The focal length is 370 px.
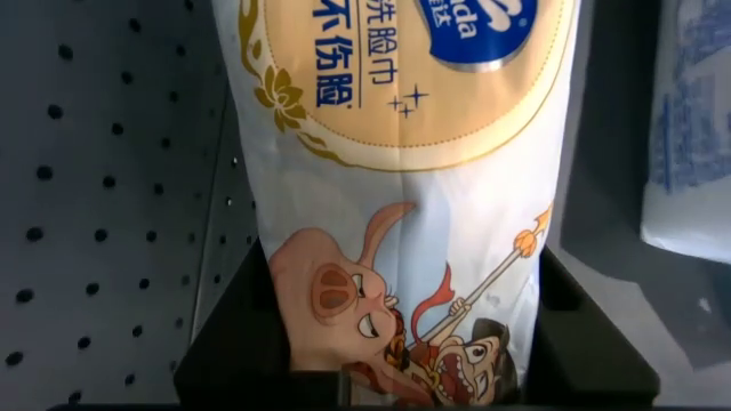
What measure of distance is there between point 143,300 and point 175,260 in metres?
0.026

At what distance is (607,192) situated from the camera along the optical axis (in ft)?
0.624

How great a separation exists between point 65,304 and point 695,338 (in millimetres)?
286

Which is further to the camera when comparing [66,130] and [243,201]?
[243,201]

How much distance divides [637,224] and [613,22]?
0.107 m

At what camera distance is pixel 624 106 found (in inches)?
7.53

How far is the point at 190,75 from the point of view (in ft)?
0.700

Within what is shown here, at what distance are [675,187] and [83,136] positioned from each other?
255 mm

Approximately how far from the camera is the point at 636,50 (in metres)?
0.192

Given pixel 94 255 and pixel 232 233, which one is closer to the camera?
pixel 94 255

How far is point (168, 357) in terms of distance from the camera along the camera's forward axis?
0.716 feet

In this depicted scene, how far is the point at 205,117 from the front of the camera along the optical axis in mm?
224

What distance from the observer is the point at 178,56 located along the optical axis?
0.676 ft

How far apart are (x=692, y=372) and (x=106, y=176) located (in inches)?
11.25

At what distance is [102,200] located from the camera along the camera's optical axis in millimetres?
179

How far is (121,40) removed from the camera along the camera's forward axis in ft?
0.591

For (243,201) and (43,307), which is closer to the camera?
(43,307)

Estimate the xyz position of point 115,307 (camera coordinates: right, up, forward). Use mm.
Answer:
(-125, -50, 191)

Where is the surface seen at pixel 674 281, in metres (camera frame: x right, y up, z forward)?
(0.146, -0.033, 0.174)

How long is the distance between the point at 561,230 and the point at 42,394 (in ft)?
0.848

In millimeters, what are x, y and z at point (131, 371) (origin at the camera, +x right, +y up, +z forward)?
(-124, -87, 201)
